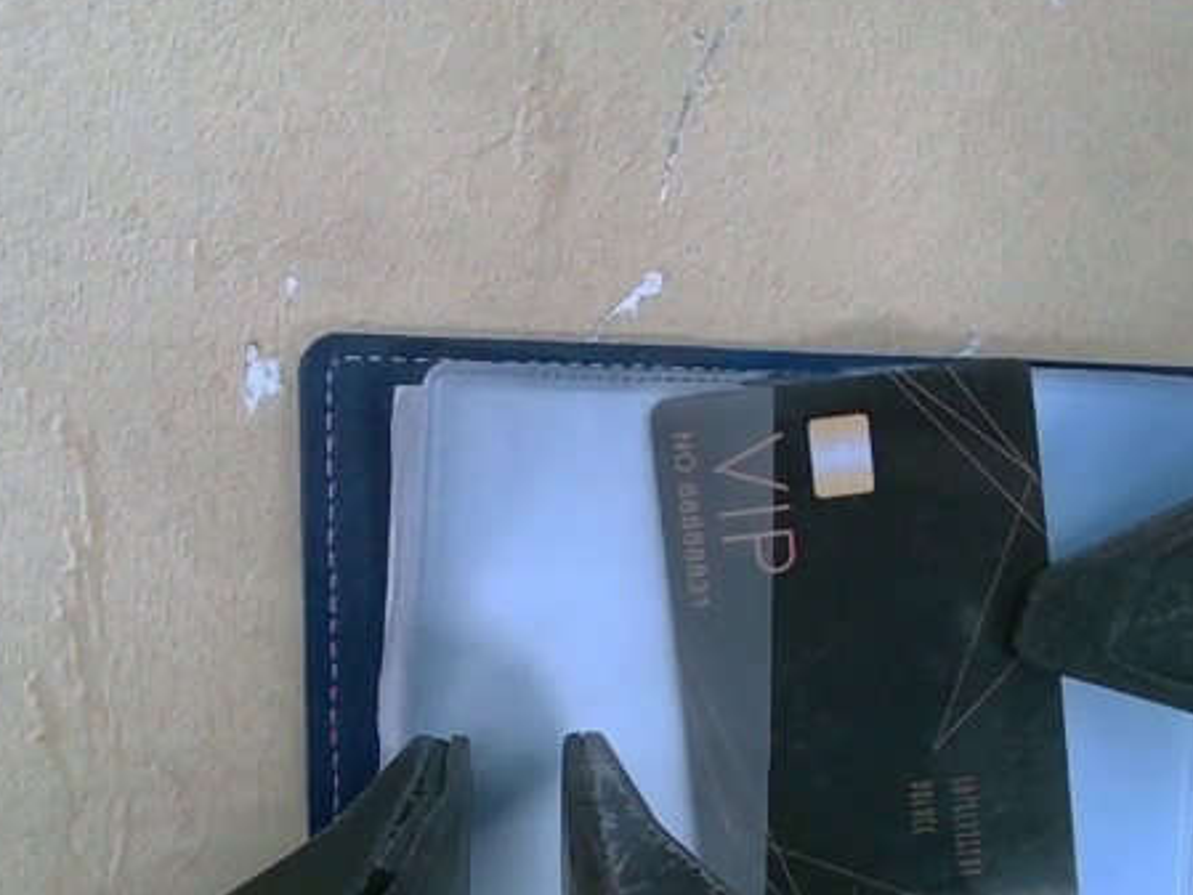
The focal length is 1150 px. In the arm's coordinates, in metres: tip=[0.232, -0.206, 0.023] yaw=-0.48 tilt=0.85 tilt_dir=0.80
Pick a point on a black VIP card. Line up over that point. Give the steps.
Black VIP card: at (856, 519)
Where the gripper would land: (496, 750)
Offset right in the image ~ 0.049 m
Offset up in the image ~ 0.032 m
Image right, in the arm's axes = (cos(yaw), sin(yaw)) = (cos(-0.48), sin(-0.48)) = (0.887, -0.462)
Image up, in the arm's axes = (-sin(yaw), cos(yaw)) = (0.462, 0.887)
Move = offset right * image right + offset up * image up = 0.049 * (0.887, -0.462) + 0.032 * (0.462, 0.887) = (0.058, 0.006) m
Target = tip + move = (0.232, -0.206) + (0.058, 0.006) = (0.290, -0.200) m
Distance to move = sqrt(0.058**2 + 0.006**2) = 0.058 m
Lined up before moving (within 0.02 m)? 0.058 >= 0.02, so no
